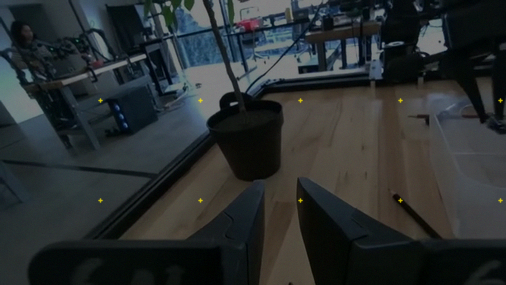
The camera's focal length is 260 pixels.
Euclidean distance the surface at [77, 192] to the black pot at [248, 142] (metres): 2.4
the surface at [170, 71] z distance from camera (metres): 4.6
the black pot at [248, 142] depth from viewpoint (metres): 0.4
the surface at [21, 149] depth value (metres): 3.6
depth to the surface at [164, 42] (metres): 4.3
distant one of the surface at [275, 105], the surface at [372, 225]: surface at [275, 105]
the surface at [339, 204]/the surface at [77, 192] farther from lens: surface at [77, 192]
